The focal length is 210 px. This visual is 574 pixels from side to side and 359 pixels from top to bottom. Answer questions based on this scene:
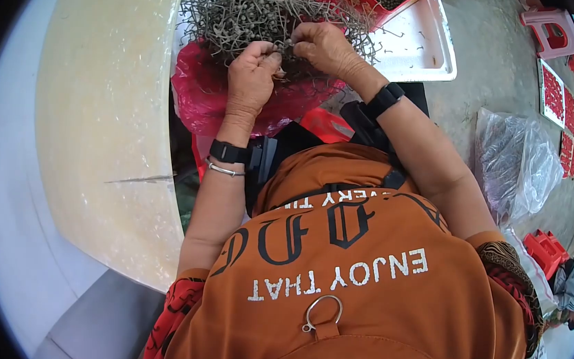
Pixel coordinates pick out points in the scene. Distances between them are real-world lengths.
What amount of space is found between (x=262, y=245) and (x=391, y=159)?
0.229 m

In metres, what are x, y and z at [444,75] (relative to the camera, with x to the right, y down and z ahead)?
(0.312, -0.211, 0.299)

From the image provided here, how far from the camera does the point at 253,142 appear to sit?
0.302 m

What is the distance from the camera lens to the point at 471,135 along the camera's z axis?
773 millimetres

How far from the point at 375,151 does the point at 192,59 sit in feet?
1.245

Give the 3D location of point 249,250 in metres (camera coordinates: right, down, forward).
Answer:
(-0.035, 0.064, 0.183)

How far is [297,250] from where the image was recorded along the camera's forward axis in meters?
0.174

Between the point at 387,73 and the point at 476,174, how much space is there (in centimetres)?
96.1

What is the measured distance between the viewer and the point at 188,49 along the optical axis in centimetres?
33.2

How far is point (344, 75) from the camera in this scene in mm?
244

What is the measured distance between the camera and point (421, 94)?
0.388 metres

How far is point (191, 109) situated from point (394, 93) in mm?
350

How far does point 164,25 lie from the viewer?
0.184 metres

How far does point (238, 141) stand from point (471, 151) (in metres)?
1.154

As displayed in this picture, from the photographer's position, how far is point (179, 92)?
13.61 inches

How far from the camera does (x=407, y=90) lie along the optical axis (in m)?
0.382

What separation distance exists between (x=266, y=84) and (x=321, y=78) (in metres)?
0.120

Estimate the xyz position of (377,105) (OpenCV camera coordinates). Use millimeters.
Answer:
(119, -98, 250)
